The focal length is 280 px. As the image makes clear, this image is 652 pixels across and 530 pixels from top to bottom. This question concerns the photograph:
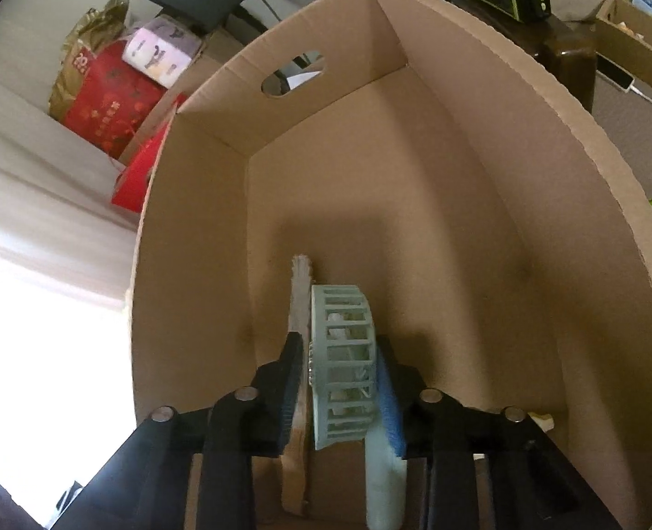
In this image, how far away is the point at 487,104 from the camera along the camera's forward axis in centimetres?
10.0

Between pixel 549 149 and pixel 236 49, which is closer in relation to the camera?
pixel 549 149

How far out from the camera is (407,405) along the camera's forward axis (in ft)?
0.242

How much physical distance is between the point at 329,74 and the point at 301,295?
0.685ft

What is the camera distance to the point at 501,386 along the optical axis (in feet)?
0.414

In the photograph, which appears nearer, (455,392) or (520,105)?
(520,105)

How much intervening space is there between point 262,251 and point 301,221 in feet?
0.154

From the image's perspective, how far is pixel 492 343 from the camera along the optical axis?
0.136 m

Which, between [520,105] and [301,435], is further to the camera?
[301,435]

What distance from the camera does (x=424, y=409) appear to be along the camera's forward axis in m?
0.071

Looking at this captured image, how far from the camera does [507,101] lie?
7.8 cm

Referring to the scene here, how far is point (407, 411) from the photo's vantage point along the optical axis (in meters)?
0.072

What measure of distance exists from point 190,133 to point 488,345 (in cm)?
30.8

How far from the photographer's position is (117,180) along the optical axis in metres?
0.577

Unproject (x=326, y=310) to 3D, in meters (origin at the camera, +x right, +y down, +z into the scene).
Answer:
(0.000, 0.019, 0.116)

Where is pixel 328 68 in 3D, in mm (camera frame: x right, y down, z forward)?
(1, -187, 225)

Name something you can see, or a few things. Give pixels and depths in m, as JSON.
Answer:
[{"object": "wooden comb", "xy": [299, 312], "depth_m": 0.197}]

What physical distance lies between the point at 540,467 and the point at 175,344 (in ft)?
0.657
